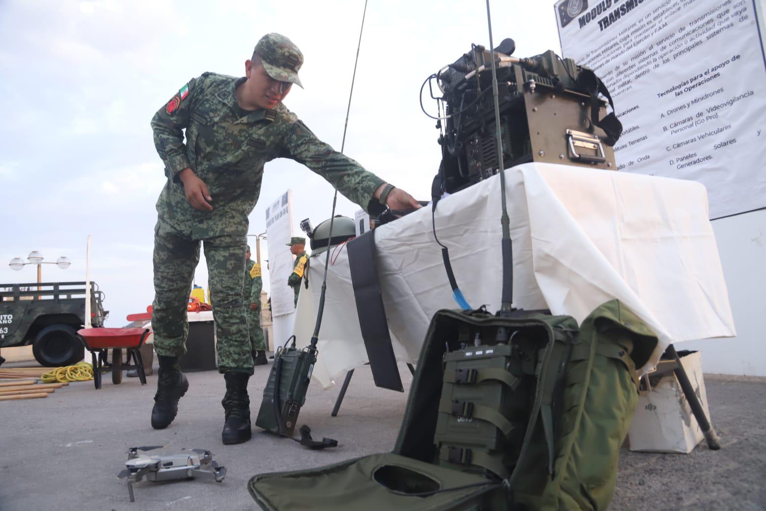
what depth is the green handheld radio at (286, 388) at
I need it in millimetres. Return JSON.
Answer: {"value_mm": 2288}
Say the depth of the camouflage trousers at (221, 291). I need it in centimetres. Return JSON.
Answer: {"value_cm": 250.8}
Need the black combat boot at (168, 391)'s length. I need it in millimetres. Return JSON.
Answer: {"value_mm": 315}
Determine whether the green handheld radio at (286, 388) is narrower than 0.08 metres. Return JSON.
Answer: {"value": false}
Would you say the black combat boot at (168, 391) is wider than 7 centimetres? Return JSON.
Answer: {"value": true}
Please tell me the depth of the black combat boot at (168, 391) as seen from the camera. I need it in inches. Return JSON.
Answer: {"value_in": 105.3}
